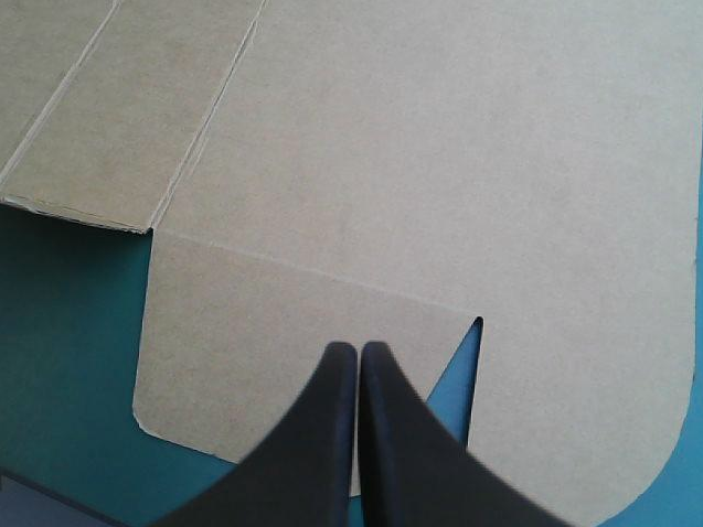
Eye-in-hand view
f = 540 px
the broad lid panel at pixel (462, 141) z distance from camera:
31.5 centimetres.
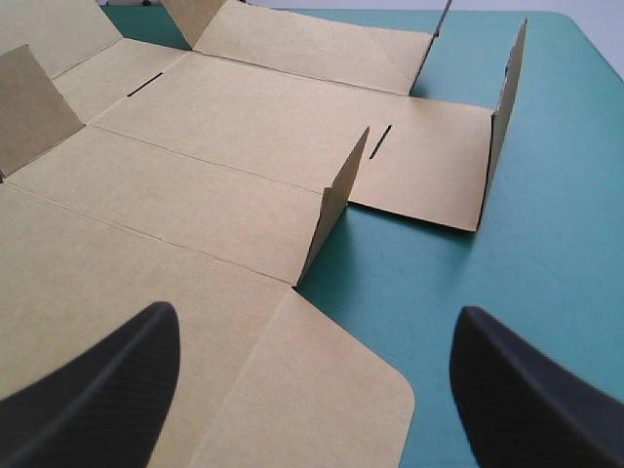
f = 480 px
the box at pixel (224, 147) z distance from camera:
45.2 centimetres.
